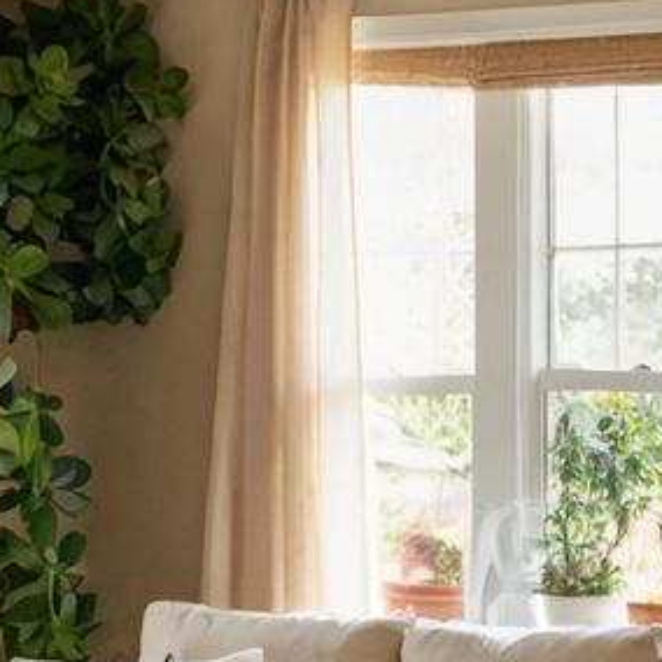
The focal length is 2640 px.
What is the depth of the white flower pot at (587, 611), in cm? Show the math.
Opposite edges: (534, 610), (627, 612)
Real size ≈ 20.1 cm
Apparent size = √((627 − 534)² + (612 − 610)²) = 93 px
Distance from the camera = focal length × real size ÷ apparent size = 2640 × 20.1 ÷ 93 = 570.6 cm
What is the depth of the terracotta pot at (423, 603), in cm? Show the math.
Opposite edges: (384, 599), (463, 603)
Real size ≈ 18.1 cm
Apparent size = √((463 − 384)² + (603 − 599)²) = 79 px
Distance from the camera = focal length × real size ÷ apparent size = 2640 × 18.1 ÷ 79 = 604.9 cm
